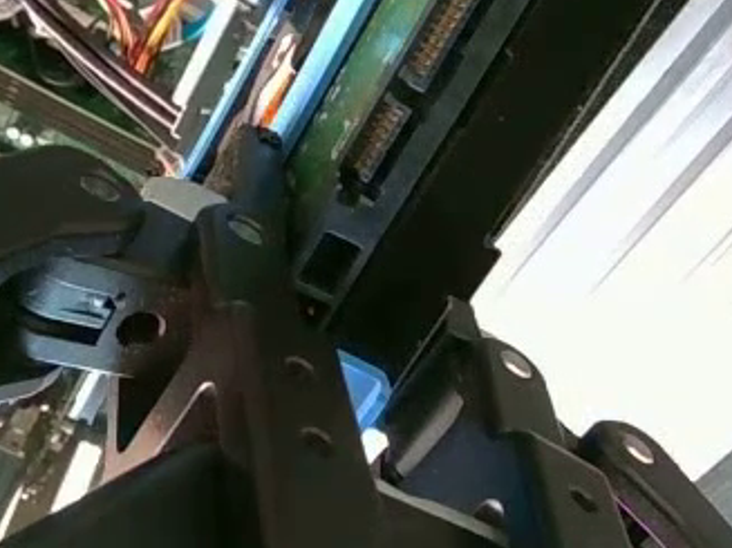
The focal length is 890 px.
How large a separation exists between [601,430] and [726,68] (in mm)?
341

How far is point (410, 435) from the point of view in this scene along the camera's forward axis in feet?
0.42

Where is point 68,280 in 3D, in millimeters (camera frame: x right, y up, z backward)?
(-35, -1, -101)

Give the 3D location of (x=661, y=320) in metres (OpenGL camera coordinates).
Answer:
(0.156, -0.025, -0.494)

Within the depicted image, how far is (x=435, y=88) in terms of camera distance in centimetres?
12.0

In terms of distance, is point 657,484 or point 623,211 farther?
point 623,211

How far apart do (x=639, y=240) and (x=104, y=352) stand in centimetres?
40.0

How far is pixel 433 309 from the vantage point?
0.429 feet

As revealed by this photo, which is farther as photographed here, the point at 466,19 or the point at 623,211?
the point at 623,211

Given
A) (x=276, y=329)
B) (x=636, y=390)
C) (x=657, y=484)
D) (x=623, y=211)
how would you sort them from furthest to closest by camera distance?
(x=636, y=390), (x=623, y=211), (x=657, y=484), (x=276, y=329)

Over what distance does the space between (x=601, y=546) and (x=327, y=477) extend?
3.0 centimetres

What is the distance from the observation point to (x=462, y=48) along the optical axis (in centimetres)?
11.8

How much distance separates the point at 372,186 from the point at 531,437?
0.134ft

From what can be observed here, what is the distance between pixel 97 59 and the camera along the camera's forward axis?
33.7 centimetres

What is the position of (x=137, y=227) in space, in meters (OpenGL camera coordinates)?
(-0.029, 0.006, -0.110)

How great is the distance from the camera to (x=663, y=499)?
0.12m

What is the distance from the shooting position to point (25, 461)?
47.7cm

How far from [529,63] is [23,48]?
0.33 m

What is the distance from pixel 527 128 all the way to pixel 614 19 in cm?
1.7

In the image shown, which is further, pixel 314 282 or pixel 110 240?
pixel 314 282

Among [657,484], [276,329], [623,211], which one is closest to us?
[276,329]

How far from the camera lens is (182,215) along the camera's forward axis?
0.12 meters

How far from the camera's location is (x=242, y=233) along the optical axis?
117 millimetres
